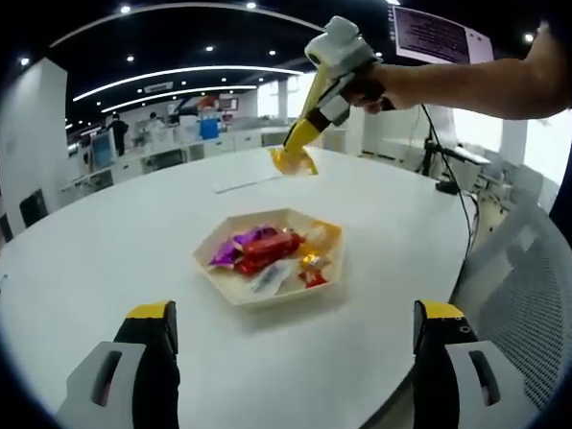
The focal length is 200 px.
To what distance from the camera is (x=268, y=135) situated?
311.3 centimetres

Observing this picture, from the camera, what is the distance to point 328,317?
20.3 centimetres

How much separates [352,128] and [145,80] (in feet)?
18.47

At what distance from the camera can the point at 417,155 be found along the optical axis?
6.362 ft

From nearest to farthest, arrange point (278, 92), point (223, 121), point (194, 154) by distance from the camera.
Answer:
point (194, 154) < point (223, 121) < point (278, 92)

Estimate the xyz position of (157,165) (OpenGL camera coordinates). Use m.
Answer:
(-2.002, 0.759, -2.641)

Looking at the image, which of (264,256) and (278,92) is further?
(278,92)

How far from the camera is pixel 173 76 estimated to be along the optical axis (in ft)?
13.33

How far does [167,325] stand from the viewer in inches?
2.87

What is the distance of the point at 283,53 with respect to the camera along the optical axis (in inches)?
155.92

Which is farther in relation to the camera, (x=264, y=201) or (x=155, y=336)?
(x=264, y=201)

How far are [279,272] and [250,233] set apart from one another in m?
0.09

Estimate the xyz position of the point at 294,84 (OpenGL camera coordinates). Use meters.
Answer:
(0.206, 3.874, -5.182)

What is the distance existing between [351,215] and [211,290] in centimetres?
31.4

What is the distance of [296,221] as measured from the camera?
0.36 m

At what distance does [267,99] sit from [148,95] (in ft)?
12.82

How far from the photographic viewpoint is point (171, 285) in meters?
0.24

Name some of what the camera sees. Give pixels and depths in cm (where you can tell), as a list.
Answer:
- wide white table [96,261]
- mesh chair [533,298]
- hexagonal tray [233,281]: 25.0 cm
